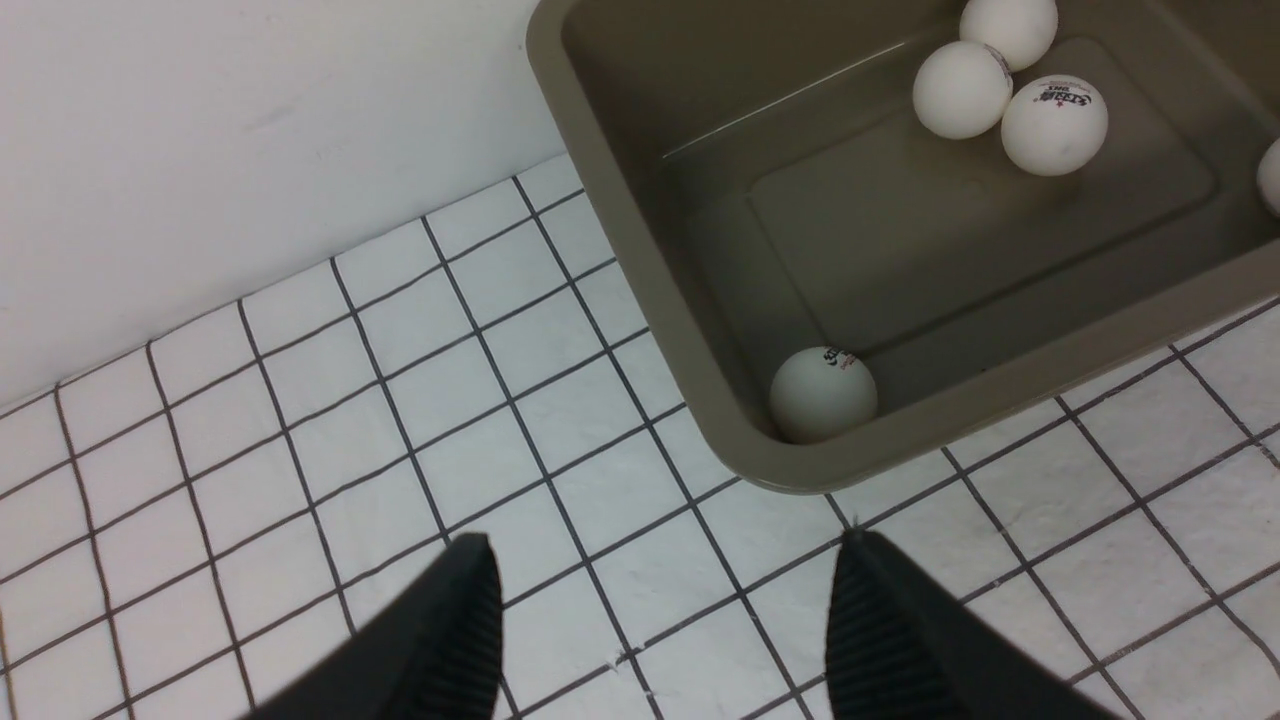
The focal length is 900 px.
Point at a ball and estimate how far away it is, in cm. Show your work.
Position in the image: (962, 91)
Edge pixels: (920, 69), (1003, 111)
Span in the image = √((1003 - 920)² + (111 - 69)²) = 93 px
Real span ≈ 3.9 cm
Distance = focal length × real span / span in the image = 900 × 3.9 / 93 = 37.7 cm
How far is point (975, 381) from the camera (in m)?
0.27
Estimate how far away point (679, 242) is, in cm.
40.0
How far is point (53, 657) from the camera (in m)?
0.38
